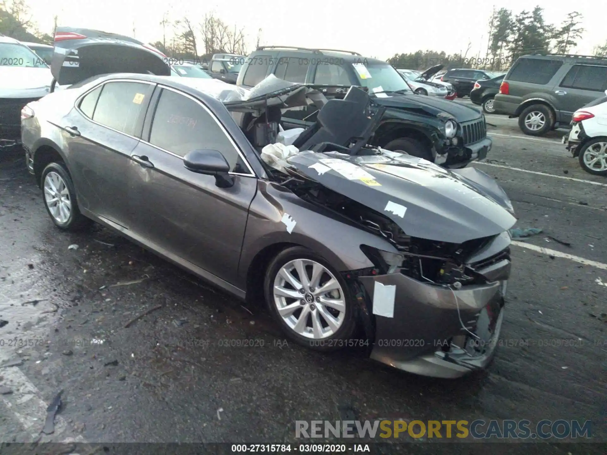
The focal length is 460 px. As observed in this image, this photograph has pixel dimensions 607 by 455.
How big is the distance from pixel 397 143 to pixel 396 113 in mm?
444

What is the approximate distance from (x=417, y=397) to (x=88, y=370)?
2.08 m

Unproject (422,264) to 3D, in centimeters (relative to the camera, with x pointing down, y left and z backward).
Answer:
(23, -74, -284)

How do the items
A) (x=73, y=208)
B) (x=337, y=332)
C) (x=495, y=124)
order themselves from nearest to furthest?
(x=337, y=332)
(x=73, y=208)
(x=495, y=124)

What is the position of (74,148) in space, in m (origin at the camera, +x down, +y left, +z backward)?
(-0.75, 2.20, -4.38)

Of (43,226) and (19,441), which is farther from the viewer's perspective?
(43,226)

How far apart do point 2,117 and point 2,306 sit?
502 centimetres

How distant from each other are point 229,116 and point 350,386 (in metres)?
2.14

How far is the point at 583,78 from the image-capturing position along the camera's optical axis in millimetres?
12594

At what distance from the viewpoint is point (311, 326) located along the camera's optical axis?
3127 millimetres

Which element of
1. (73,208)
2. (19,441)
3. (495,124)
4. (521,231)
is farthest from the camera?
(495,124)

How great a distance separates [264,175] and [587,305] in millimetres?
3058

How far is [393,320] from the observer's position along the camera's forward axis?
272 cm

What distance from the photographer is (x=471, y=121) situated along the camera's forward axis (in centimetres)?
729

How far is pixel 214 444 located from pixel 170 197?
1885 mm

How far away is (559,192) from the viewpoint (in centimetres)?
761

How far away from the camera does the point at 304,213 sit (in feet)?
9.81

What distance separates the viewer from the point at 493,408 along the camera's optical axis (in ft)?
9.09

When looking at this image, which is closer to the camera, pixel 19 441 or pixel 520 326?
pixel 19 441

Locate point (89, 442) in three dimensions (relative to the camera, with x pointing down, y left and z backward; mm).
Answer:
(1120, 1111, -2375)

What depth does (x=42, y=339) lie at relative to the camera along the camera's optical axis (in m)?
3.17

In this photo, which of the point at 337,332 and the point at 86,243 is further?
the point at 86,243

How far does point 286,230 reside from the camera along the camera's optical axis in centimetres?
300
